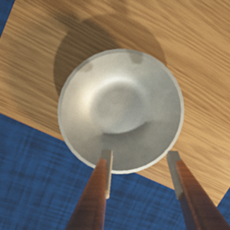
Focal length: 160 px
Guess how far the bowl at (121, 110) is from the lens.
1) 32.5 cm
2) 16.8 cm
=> 2
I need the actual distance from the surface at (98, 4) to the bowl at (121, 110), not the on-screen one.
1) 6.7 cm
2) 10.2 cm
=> 2
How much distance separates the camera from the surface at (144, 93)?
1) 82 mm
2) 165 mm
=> 2
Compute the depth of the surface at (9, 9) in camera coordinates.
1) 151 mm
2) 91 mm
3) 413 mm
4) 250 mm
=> 1
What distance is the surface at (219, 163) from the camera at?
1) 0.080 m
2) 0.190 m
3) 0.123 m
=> 2
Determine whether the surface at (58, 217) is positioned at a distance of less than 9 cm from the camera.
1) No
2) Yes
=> 1
